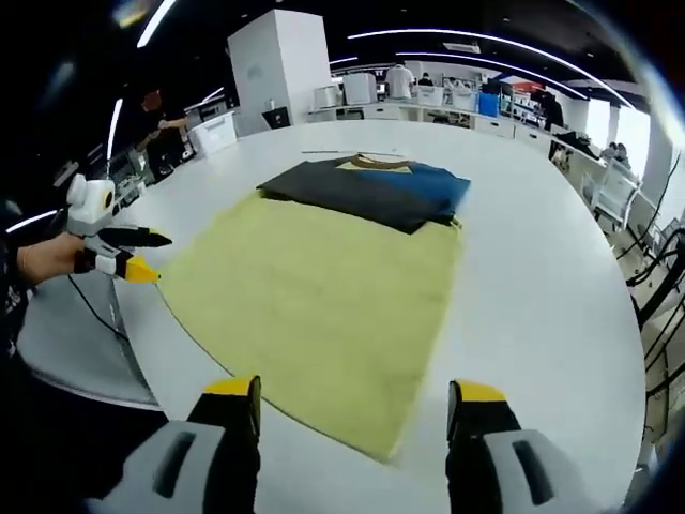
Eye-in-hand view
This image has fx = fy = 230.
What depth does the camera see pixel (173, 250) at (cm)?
29.0 centimetres.
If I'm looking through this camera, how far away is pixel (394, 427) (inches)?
4.4 inches.
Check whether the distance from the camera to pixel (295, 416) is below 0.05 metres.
No.
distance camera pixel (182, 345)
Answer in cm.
16.5 centimetres.
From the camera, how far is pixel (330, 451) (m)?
0.105 metres.
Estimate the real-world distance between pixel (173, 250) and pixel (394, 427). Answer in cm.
39.2 centimetres.
